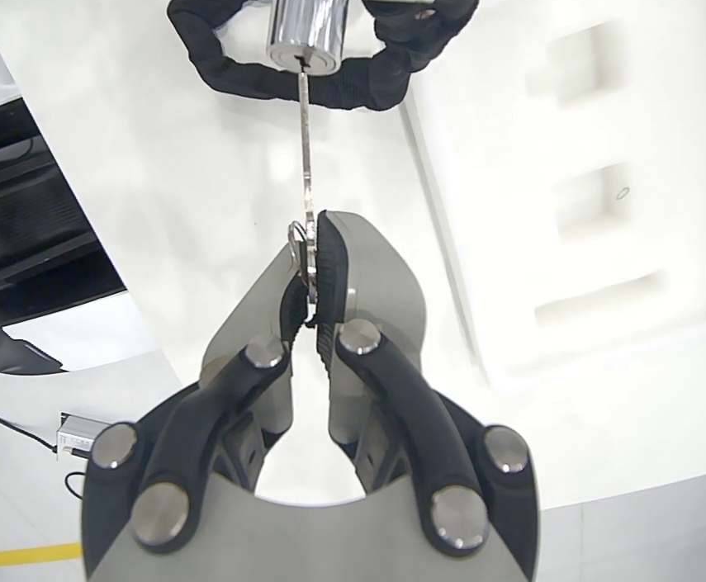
- What is the depth value of the chrome cylinder at (307, 1)?
[A] 2.1 inches [B] 3.2 inches
- [B] 3.2 inches
- Point (351, 32) to the white moulded tray at (596, 192), how far?
[A] 7.9 inches [B] 23.9 inches [C] 41.4 inches [D] 13.7 inches
- [A] 7.9 inches
- The keyhole at (304, 60) and the white moulded tray at (596, 192): which is further from the camera?
[A] the keyhole [B] the white moulded tray
- [B] the white moulded tray
- Is point (452, 545) more distant from the camera than 1.2 inches?
[A] Yes [B] No
- [A] Yes
- Give me the depth of point (351, 32).
[A] 4.9 inches [B] 9.5 inches
- [B] 9.5 inches
- What's the camera depth reading for point (178, 219)?
[A] 12.1 inches [B] 25.8 inches
- [A] 12.1 inches
